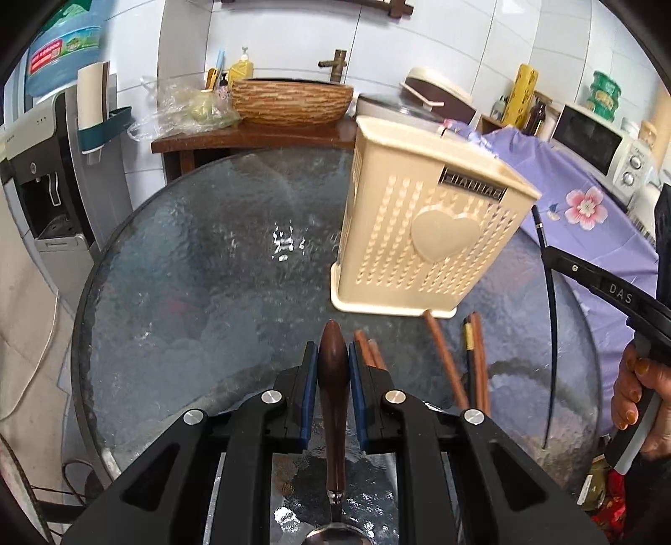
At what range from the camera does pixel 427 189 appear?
0.480 feet

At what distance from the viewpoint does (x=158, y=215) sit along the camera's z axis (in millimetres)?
295

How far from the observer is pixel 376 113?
61.0 centimetres

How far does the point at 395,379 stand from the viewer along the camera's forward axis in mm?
200

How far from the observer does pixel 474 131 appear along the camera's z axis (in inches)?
25.11

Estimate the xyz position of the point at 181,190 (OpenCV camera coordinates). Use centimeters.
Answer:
(-25.0, -15.0, 34.6)

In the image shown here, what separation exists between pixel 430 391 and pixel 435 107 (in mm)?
851

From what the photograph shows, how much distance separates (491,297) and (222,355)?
1.030ft

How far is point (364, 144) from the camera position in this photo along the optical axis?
134mm

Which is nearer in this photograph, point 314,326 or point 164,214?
point 314,326

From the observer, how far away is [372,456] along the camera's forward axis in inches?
6.04

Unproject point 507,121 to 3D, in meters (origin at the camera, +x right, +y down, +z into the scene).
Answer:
(0.786, -0.731, 0.801)

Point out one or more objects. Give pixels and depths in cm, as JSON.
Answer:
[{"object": "basket", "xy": [424, 243], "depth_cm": 17.9}, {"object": "bench", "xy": [201, 294], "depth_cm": 22.5}, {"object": "spoon", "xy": [332, 377], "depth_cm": 11.2}]

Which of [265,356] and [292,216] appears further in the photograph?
[292,216]

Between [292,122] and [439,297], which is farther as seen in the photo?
[292,122]

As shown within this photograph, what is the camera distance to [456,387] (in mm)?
199

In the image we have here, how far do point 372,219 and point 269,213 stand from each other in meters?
0.207

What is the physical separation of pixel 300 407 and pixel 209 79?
1.141 meters
